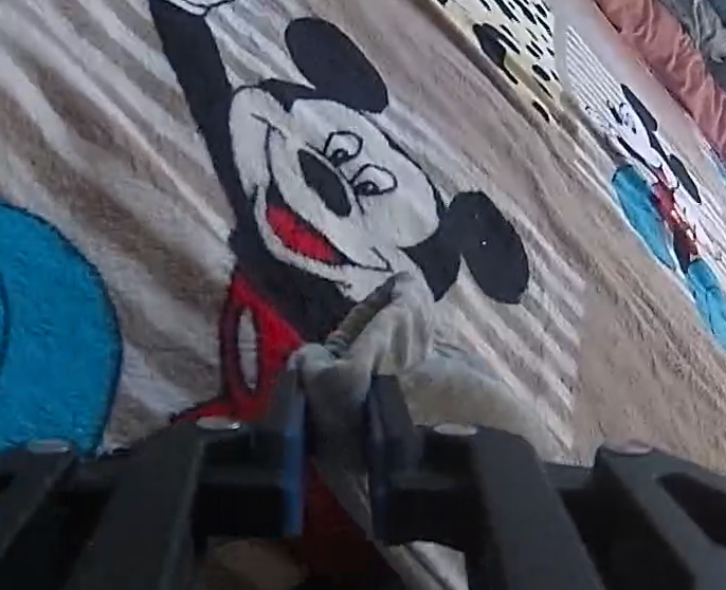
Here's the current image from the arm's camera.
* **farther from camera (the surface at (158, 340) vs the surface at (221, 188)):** The surface at (221, 188)
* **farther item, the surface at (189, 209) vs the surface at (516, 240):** The surface at (516, 240)
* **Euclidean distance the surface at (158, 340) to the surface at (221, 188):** 72 millimetres
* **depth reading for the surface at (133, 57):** 261 millimetres
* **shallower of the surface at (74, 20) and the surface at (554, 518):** The surface at (554, 518)
